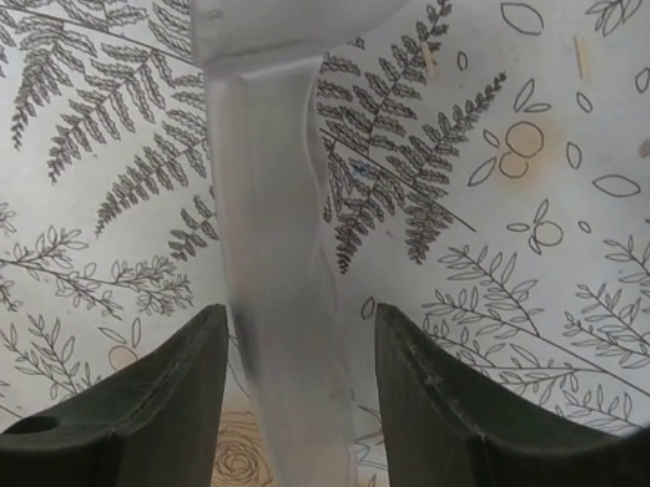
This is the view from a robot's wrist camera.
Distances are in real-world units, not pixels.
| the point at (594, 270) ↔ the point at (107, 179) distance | 126 mm. |
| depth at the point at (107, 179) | 150 mm. |
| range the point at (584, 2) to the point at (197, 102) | 90 mm. |
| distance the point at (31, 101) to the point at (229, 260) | 65 mm. |
